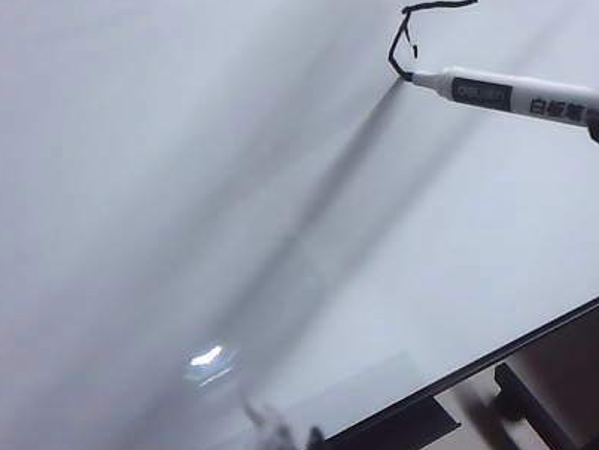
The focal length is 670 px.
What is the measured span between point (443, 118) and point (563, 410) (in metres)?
0.94

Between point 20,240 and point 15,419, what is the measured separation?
0.10 meters

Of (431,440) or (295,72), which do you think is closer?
(295,72)

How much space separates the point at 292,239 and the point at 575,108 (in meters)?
0.15

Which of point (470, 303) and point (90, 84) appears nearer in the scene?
point (90, 84)

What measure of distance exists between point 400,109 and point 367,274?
109 millimetres

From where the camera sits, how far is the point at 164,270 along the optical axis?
1.040 feet

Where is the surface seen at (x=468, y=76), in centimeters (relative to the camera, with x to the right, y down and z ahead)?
(7.0, -6.1, 27.1)

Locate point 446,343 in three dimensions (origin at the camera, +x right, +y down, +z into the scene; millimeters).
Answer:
(104, 84, 478)

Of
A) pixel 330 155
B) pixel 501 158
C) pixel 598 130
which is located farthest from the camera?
pixel 501 158

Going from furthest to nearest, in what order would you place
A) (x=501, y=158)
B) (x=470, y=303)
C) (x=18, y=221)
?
(x=470, y=303), (x=501, y=158), (x=18, y=221)

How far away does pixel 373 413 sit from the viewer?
490mm

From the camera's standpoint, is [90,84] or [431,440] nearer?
[90,84]

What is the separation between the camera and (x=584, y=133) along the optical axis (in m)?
0.40

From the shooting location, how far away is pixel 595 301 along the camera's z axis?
544 millimetres

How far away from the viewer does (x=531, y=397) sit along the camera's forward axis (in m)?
1.15

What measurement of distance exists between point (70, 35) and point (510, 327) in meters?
0.39

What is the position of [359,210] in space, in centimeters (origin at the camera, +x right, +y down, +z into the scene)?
(3.1, -0.7, 35.1)

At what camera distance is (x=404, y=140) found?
33.3cm

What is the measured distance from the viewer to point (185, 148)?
281 mm

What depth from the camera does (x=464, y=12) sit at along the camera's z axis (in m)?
0.30

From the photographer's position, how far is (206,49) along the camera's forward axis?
0.26 meters

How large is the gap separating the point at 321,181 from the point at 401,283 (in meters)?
0.11
